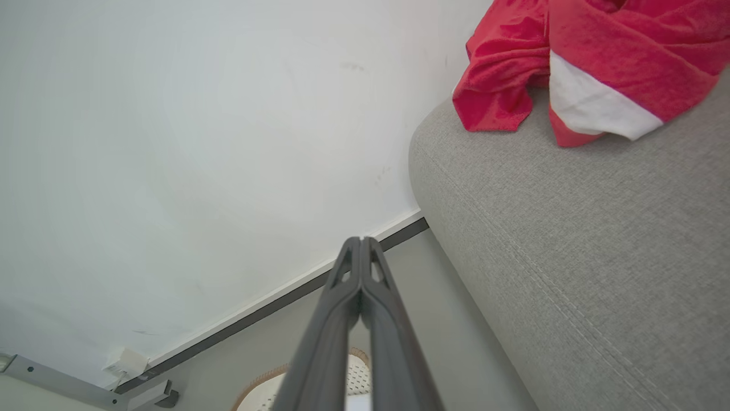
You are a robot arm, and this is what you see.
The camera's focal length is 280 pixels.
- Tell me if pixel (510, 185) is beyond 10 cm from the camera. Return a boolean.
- true
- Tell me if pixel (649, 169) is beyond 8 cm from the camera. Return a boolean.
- true
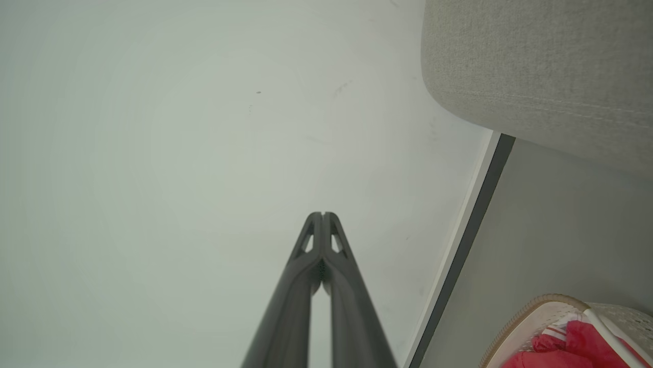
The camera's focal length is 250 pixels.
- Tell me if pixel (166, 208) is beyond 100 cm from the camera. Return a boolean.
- false
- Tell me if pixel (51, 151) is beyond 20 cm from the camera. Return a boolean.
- true
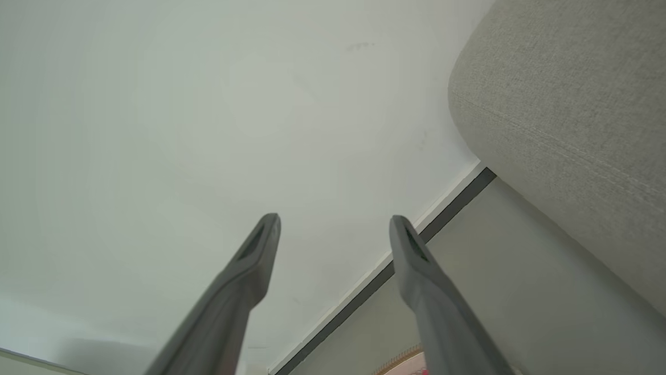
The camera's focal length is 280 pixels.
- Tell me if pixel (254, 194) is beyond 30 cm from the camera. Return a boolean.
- true
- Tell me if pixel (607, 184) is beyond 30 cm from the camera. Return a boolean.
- false
